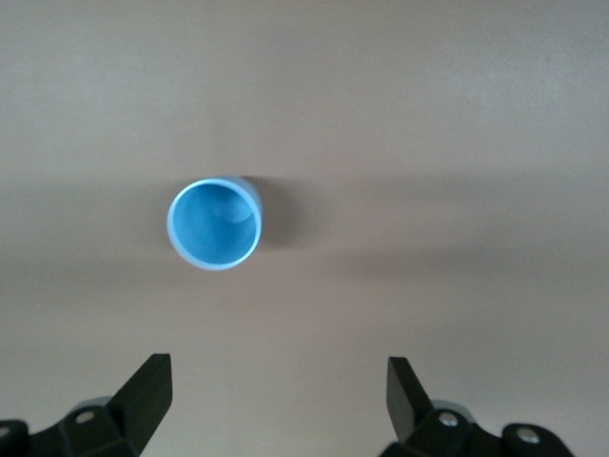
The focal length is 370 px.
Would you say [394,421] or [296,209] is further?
[296,209]

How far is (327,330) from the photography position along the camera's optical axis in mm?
459

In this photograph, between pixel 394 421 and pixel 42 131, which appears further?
pixel 42 131

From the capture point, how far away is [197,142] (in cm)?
39.4

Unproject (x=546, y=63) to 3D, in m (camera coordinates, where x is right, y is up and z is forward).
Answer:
(0.248, 0.173, 0.377)

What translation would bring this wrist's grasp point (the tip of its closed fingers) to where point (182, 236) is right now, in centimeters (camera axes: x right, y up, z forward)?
(-10.3, 5.4, 17.3)

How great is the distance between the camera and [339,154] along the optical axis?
40.0 centimetres

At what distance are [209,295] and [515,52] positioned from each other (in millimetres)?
427

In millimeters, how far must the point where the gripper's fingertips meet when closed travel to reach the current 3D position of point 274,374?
339

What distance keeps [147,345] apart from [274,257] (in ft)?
0.658

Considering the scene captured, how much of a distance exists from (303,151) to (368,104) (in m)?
0.085

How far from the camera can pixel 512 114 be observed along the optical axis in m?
0.391

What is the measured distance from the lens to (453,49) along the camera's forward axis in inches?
14.66

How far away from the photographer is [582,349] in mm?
473

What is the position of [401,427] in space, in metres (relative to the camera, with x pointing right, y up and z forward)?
(0.032, -0.068, 0.126)

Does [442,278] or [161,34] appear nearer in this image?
[161,34]

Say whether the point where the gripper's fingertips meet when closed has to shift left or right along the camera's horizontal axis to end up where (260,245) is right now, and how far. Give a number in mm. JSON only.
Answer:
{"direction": "left", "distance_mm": 43}

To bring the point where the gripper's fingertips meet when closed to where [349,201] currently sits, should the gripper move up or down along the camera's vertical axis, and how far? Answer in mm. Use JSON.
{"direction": "up", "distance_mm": 92}

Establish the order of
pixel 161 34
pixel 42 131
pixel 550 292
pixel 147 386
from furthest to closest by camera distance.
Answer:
pixel 550 292
pixel 42 131
pixel 161 34
pixel 147 386

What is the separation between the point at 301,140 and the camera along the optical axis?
395mm

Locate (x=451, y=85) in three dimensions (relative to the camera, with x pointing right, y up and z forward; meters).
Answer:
(0.151, 0.151, 0.382)

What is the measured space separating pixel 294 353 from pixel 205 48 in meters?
0.365

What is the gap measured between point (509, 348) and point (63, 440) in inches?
19.92

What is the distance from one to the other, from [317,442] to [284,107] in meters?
0.442

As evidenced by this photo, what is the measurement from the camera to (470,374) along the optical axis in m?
0.480

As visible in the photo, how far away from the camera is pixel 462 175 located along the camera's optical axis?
0.408m

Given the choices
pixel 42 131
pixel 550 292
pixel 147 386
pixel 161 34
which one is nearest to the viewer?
pixel 147 386
